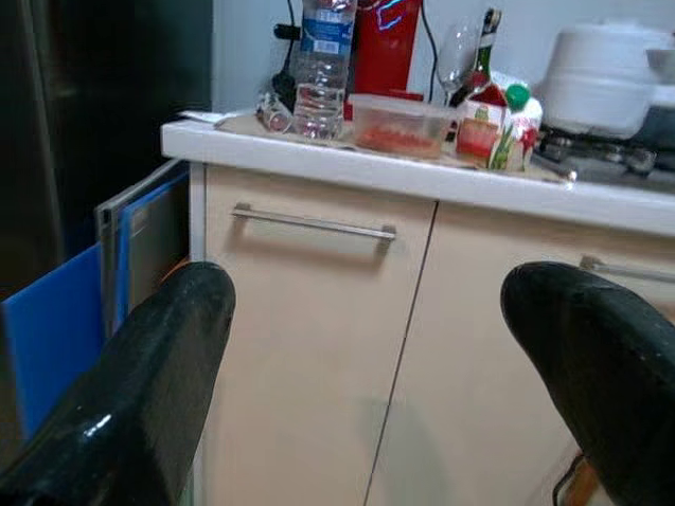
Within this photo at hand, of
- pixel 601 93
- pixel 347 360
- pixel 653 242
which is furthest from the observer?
pixel 601 93

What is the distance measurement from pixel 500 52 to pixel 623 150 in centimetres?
34.7

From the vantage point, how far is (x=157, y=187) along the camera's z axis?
1.791 feet

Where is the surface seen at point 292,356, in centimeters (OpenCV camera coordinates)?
(-6.1, 14.0, 58.0)

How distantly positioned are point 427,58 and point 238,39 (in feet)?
1.315

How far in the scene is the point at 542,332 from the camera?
0.285 feet

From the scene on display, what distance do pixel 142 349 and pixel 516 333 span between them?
7.9 centimetres

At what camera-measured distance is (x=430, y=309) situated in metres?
0.529

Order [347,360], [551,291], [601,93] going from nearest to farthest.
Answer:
[551,291] < [347,360] < [601,93]

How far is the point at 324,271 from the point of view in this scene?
0.524 meters

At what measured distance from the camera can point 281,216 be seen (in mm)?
493

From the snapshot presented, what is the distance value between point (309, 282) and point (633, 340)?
1.561ft

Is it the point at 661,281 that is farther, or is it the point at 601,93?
the point at 601,93

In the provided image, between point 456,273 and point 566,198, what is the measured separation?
0.469 ft

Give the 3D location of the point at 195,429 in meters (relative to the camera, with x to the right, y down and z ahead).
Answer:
(-0.026, 0.033, 0.079)

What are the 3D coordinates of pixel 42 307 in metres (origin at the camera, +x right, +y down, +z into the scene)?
(-0.327, 0.061, 0.470)

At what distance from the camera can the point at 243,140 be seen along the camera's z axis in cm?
46.6

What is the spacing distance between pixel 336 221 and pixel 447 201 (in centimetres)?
12.8

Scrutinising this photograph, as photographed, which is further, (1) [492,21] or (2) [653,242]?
(1) [492,21]

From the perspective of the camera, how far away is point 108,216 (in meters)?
0.458

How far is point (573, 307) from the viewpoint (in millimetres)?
77

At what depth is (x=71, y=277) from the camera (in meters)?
0.506

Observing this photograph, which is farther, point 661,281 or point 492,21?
point 492,21
